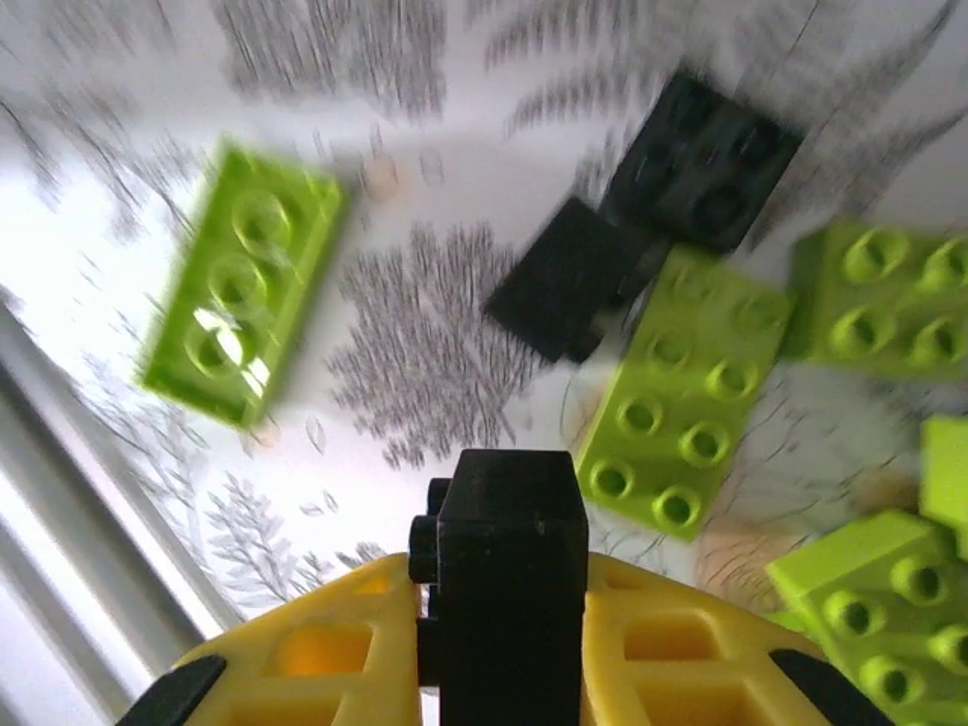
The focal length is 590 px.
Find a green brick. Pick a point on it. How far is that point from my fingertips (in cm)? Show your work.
Where the fingertips would meet: pixel (495, 587), depth ≈ 9.3 cm
Green brick: pixel (263, 242), depth ≈ 14.3 cm
Forward = object depth − fingertip depth = 14.3 − 9.3 = 5.0 cm
Right of the fingertips ≈ -5.6 cm
Down from the fingertips ≈ -6.5 cm
Total distance = √(forward² + right² + down²) = √(5.0² + (-5.6)² + (-6.5)²) = 9.9 cm
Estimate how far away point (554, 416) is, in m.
0.148
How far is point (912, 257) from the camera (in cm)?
12.3
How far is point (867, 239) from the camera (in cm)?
12.1
